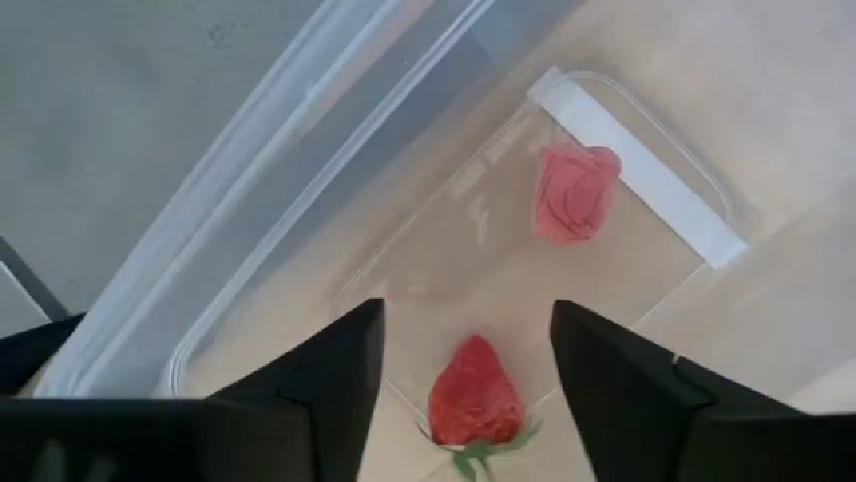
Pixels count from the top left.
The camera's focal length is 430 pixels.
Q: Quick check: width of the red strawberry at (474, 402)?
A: 28 millimeters
